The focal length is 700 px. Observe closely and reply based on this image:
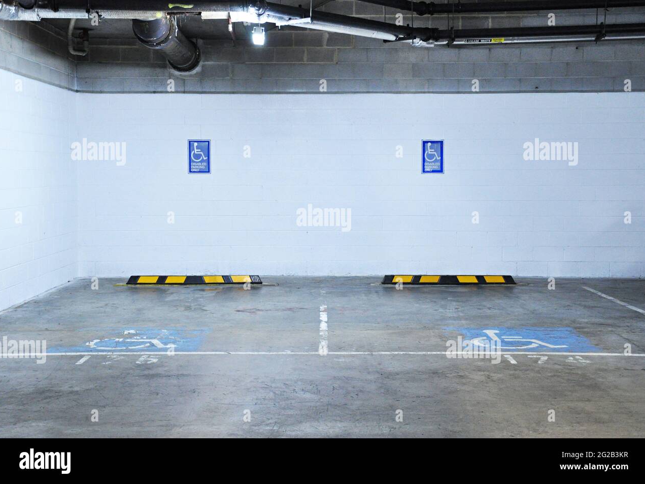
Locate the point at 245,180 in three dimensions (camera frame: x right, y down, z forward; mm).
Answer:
(-1281, -1028, 11588)

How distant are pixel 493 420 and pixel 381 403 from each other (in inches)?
33.5

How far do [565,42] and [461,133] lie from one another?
7.20ft

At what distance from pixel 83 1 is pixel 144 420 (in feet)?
15.8

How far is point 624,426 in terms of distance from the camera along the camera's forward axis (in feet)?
15.7

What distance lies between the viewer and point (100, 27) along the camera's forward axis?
10.4 meters

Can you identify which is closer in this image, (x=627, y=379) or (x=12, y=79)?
(x=627, y=379)

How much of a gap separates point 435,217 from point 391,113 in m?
1.88

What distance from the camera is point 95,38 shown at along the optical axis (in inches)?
443

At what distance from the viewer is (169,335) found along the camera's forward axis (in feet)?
24.9

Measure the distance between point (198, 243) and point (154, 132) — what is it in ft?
6.39

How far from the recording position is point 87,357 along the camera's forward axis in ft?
21.7

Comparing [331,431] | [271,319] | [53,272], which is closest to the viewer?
[331,431]

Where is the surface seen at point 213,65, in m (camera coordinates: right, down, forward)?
(-1.79, -2.89, 11.46)

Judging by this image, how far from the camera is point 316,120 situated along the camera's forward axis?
11.6m

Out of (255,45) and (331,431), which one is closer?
(331,431)

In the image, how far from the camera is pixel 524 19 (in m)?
11.4

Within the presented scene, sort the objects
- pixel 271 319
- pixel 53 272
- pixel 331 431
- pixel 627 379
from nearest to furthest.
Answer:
pixel 331 431
pixel 627 379
pixel 271 319
pixel 53 272

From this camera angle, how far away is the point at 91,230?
11.5 m

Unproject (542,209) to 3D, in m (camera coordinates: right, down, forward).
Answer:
(3.66, -0.54, 11.59)

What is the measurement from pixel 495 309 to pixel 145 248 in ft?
19.0

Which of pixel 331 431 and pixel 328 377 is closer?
pixel 331 431
